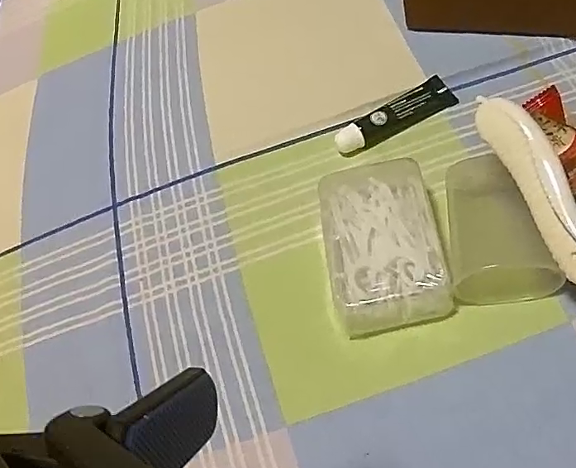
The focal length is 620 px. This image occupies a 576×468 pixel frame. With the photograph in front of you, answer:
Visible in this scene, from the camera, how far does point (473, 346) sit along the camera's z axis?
0.29 m

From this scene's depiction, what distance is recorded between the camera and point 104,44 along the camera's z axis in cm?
49.5

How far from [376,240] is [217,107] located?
173 mm

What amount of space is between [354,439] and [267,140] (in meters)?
0.20

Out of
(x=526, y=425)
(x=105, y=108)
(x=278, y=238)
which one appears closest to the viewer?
(x=526, y=425)

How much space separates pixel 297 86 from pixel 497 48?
5.48 inches

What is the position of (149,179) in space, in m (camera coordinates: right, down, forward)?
(-0.091, -0.035, 0.399)

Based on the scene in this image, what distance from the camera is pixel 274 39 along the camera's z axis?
0.45m

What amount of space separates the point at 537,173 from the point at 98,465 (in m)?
0.24

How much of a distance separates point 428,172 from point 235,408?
172mm

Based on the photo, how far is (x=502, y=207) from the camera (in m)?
0.31

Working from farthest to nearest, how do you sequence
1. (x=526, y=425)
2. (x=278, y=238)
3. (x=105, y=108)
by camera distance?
(x=105, y=108) → (x=278, y=238) → (x=526, y=425)

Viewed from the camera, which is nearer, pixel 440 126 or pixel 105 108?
pixel 440 126

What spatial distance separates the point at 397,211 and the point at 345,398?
0.319ft

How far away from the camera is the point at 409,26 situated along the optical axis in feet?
1.36

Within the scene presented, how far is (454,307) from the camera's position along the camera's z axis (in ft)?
0.99

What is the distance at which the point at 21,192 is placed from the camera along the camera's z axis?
424mm

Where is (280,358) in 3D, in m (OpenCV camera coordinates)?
(-0.005, 0.063, 0.311)

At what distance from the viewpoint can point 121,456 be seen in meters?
0.09

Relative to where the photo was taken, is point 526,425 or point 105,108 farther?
point 105,108

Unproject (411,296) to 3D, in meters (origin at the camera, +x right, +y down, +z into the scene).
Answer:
(0.058, 0.029, 0.286)

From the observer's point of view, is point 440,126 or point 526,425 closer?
point 526,425

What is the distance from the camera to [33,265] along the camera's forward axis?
38.6 cm
